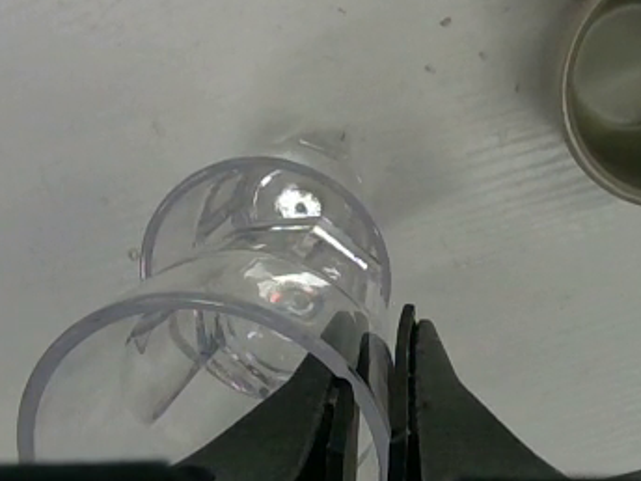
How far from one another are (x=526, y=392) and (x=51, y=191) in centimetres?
18.7

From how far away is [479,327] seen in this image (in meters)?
0.26

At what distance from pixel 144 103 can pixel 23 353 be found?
0.11 m

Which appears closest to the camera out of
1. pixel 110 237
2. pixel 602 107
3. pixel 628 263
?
pixel 602 107

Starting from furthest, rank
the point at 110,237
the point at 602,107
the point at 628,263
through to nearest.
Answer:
the point at 110,237
the point at 628,263
the point at 602,107

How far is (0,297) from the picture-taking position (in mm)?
283

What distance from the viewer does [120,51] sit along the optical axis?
24.7cm

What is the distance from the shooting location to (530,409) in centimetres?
27.2

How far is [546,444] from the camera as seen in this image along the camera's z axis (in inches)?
10.88

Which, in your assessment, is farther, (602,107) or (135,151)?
(135,151)

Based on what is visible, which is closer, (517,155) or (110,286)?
(517,155)

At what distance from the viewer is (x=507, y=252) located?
9.93 inches

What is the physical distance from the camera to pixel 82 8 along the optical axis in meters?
0.24

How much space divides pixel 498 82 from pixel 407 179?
1.75 inches

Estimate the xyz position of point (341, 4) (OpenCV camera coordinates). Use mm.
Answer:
(7, -75, 232)

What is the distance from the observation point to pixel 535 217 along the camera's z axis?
0.25 metres

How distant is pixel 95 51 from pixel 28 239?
0.07 metres

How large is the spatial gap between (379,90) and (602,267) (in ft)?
0.33

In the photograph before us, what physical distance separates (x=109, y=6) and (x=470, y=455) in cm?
20.9

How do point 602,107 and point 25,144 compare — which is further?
point 25,144

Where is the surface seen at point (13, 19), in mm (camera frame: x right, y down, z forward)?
(-98, -71, 248)

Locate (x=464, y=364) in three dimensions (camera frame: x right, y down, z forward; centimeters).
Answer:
(5.5, 4.7, 26.9)

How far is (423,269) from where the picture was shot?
0.848 ft
